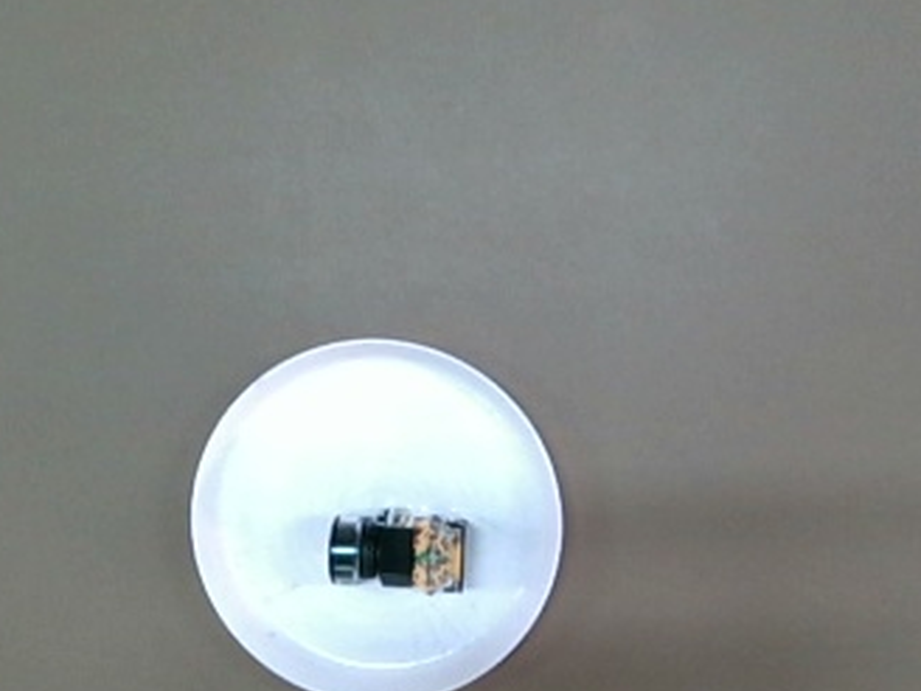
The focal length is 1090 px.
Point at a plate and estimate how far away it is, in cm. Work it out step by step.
Pixel: (363, 425)
Opposite edges: (192, 522), (562, 522)
Size in the image = 562 − 192 = 370 px
True size ≈ 18.5 cm
Distance = focal length × true size ÷ size in the image = 1090 × 18.5 ÷ 370 = 54.5 cm
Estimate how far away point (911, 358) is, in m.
0.543
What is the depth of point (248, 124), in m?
0.532
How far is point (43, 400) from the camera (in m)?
0.550
